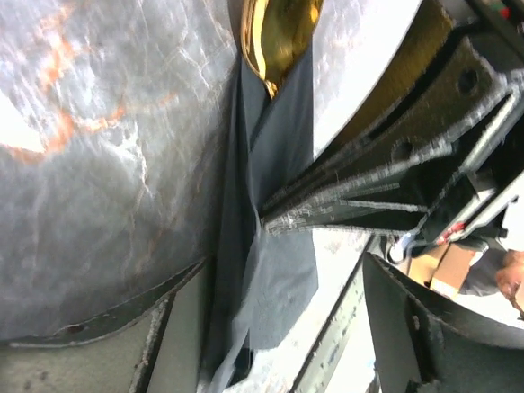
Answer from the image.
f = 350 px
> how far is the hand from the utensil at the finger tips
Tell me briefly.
Looks like 3.8 inches.
